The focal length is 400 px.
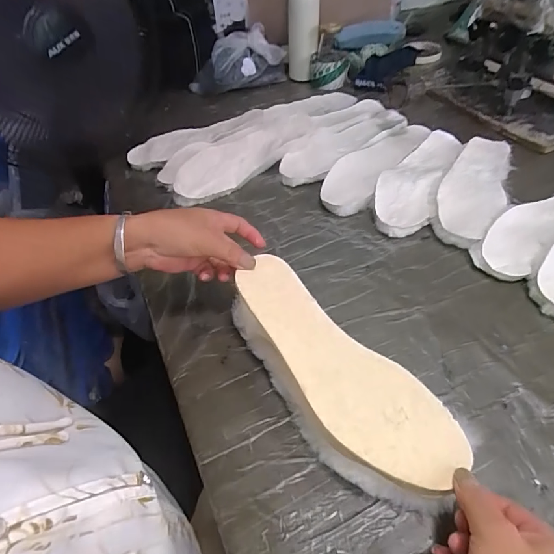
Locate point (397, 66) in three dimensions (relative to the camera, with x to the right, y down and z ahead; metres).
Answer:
(0.259, -0.452, 0.861)

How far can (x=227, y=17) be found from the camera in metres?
1.044

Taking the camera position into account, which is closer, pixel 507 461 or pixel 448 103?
pixel 507 461

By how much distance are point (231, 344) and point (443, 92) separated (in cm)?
66.7

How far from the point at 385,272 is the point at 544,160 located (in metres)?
0.357

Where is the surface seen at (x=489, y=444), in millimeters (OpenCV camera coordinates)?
(192, 151, 361)

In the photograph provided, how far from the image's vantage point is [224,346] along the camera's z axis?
0.455m

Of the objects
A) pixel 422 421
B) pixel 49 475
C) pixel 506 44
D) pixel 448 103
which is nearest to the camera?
pixel 49 475

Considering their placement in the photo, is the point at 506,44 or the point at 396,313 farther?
the point at 506,44

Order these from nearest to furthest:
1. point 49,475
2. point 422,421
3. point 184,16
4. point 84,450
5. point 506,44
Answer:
point 49,475
point 84,450
point 422,421
point 506,44
point 184,16

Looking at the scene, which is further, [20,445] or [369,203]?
[369,203]

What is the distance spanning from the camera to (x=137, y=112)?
36.26 inches

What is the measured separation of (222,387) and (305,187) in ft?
1.190

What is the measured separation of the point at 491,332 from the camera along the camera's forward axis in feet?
1.435

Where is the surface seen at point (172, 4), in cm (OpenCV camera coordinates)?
(-26.6, -69.4, 102.1)

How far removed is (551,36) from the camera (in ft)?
2.039

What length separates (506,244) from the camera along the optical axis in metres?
0.500

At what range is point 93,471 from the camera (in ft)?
0.809

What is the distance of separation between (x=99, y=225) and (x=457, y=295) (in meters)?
0.405

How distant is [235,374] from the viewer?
1.415 feet

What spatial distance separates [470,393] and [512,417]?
0.039 meters

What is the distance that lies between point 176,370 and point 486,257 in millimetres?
392

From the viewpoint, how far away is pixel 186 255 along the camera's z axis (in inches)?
15.90
